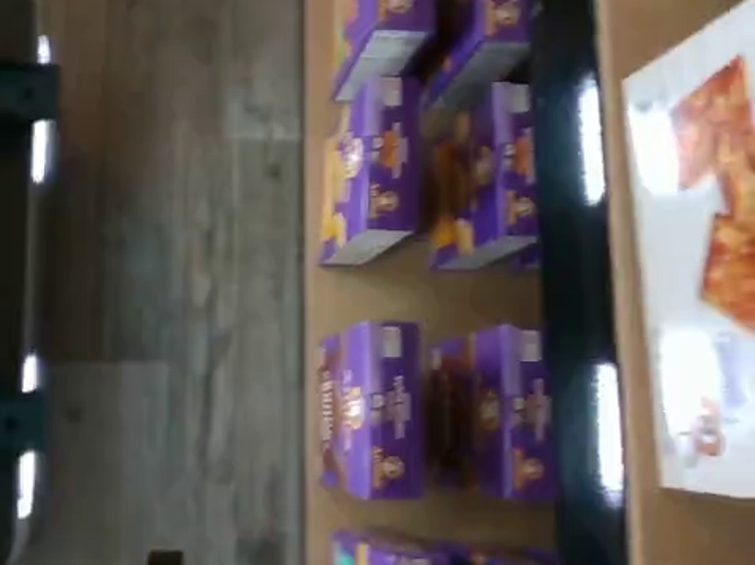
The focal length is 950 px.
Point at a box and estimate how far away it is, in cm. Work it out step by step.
Location: (370, 387)
Opposite edges: (369, 322), (372, 497)
Size in the image = sqrt((372 - 369)^2 + (497 - 322)^2) = 175 px
Real size ≈ 13.6 cm
Distance from the camera = focal length * real size / size in the image = 950 * 13.6 / 175 = 73.8 cm
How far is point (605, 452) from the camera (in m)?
0.344
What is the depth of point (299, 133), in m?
1.100
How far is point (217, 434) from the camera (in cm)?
101.0
